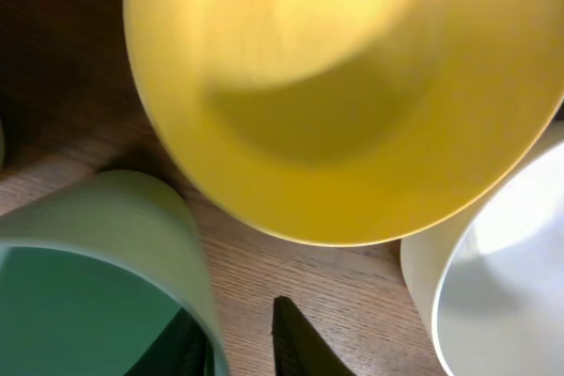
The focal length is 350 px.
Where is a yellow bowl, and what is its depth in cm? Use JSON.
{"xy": [346, 112], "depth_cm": 13.8}
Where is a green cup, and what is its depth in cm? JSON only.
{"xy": [43, 300], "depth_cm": 12.1}
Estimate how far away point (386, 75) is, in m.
0.135
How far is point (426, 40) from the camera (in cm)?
12.7
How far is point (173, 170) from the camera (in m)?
0.144
